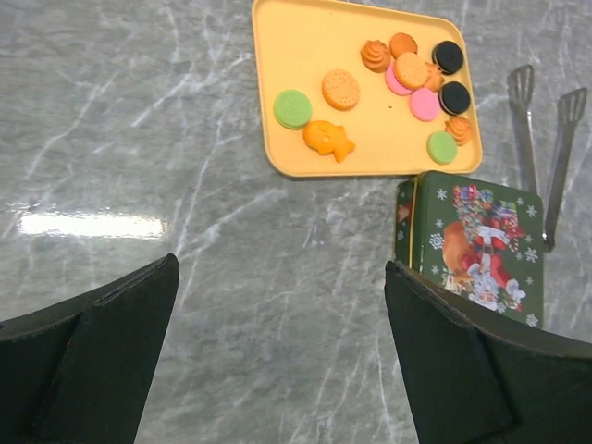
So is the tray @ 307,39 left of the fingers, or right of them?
Easy: right.

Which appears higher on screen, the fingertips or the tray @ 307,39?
In the 2D image, the tray @ 307,39 appears higher than the fingertips.

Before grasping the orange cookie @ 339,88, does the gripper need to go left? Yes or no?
no

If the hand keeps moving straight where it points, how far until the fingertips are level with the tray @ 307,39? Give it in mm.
368 millimetres forward.

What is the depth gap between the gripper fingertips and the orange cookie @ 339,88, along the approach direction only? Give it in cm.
About 32.1 centimetres, forward only.

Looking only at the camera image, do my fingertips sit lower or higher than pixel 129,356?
The fingertips are higher in the camera image.

